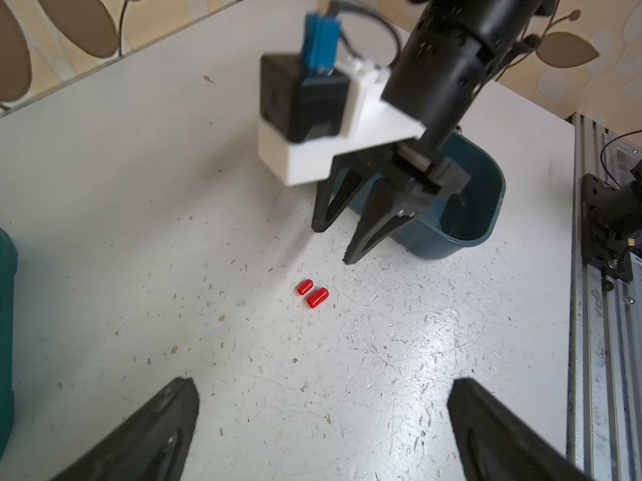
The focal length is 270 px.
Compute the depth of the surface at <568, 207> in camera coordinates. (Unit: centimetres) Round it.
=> 44 cm.
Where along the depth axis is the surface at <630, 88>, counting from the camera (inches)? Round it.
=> 21 in.
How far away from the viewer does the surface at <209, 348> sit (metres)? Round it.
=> 0.25 m.
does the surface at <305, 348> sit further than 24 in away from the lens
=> No.
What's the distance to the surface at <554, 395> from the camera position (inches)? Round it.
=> 12 in.
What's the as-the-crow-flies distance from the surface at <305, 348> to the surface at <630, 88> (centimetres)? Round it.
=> 80 cm.
